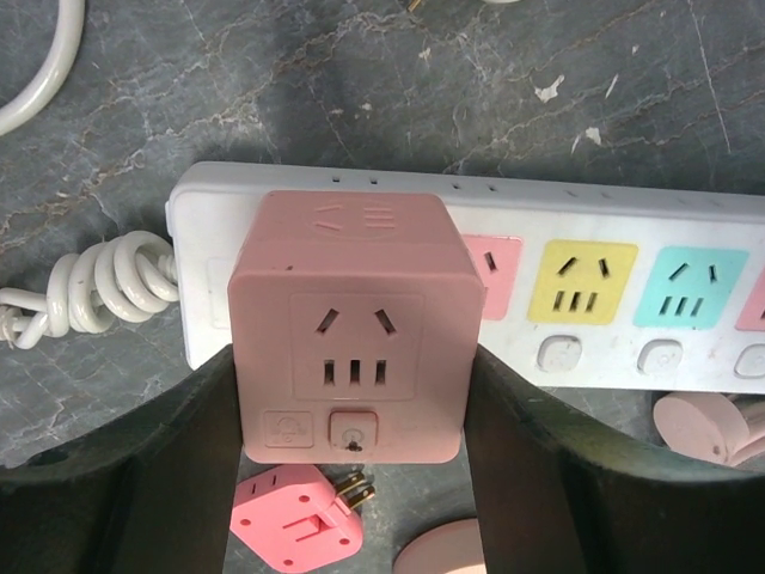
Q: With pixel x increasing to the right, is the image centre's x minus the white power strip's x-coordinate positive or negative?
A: Negative
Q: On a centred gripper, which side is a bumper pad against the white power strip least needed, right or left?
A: Left
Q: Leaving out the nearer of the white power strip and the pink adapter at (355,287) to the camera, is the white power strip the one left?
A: Yes
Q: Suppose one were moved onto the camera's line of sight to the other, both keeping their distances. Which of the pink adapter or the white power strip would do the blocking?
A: The pink adapter
